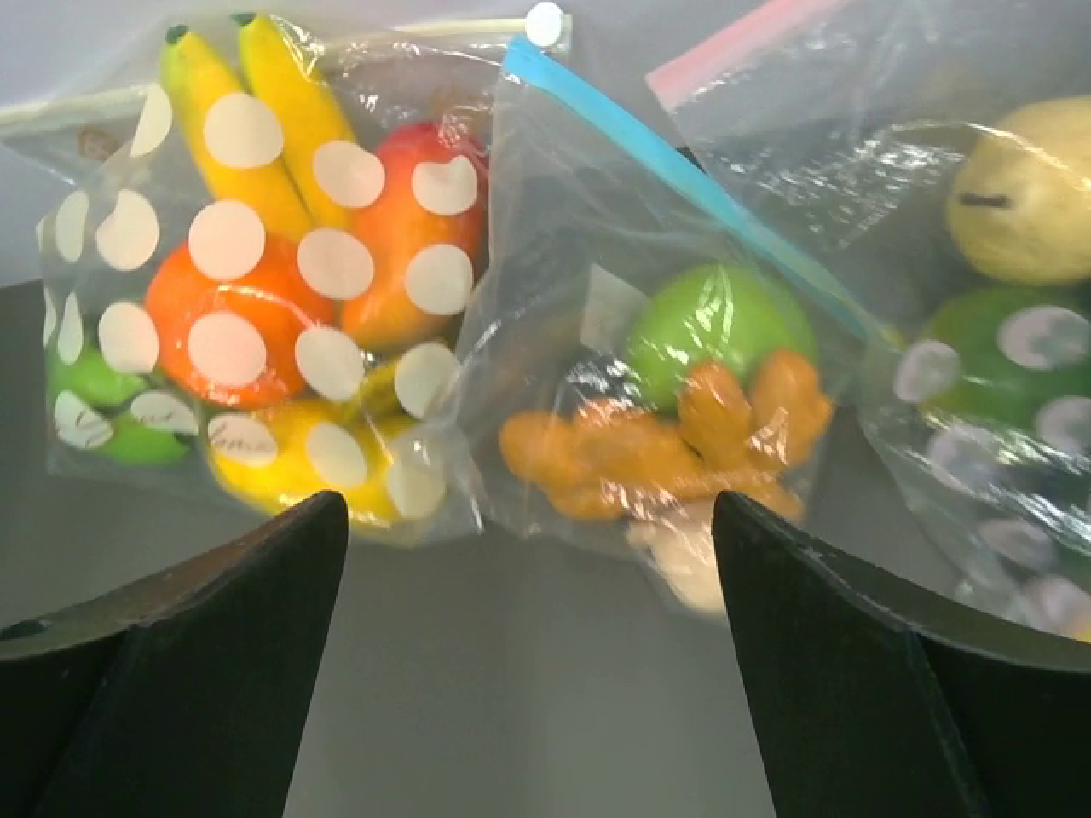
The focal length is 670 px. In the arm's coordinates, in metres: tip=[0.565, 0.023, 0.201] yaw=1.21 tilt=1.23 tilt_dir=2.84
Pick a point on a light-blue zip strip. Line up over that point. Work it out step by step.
Light-blue zip strip: at (524, 60)
Where the gripper would land: (584, 585)
Gap right in the picture ~ -0.009 m
Gap up in the picture ~ 0.165 m
Picture right, in the arm's axes = (cos(yaw), sin(yaw)) = (cos(1.21), sin(1.21)) = (0.353, 0.936)
Picture up, in the arm's axes = (-sin(yaw), cos(yaw)) = (-0.936, 0.353)
Move = gap right * picture right + gap up * picture up = -0.009 * (0.353, 0.936) + 0.165 * (-0.936, 0.353) = (-0.158, 0.050) m
Target = tip + move = (0.565, 0.023) + (-0.158, 0.050) = (0.407, 0.073) m
Length of the move = sqrt((-0.158)**2 + 0.050**2) = 0.166 m
Lined up before moving (within 0.02 m)? 0.166 >= 0.02, so no
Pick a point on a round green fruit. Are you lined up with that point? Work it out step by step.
Round green fruit: at (721, 314)
Where the gripper would land: (584, 585)
Gap right in the picture ~ 0.059 m
Gap up in the picture ~ 0.087 m
Picture right, in the arm's axes = (cos(yaw), sin(yaw)) = (cos(1.21), sin(1.21)) = (0.353, 0.936)
Picture up, in the arm's axes = (-sin(yaw), cos(yaw)) = (-0.936, 0.353)
Move = gap right * picture right + gap up * picture up = 0.059 * (0.353, 0.936) + 0.087 * (-0.936, 0.353) = (-0.061, 0.086) m
Target = tip + move = (0.565, 0.023) + (-0.061, 0.086) = (0.504, 0.109) m
Length of the move = sqrt((-0.061)**2 + 0.086**2) = 0.105 m
Lined up (within 0.02 m)? 0.105 >= 0.02, so no
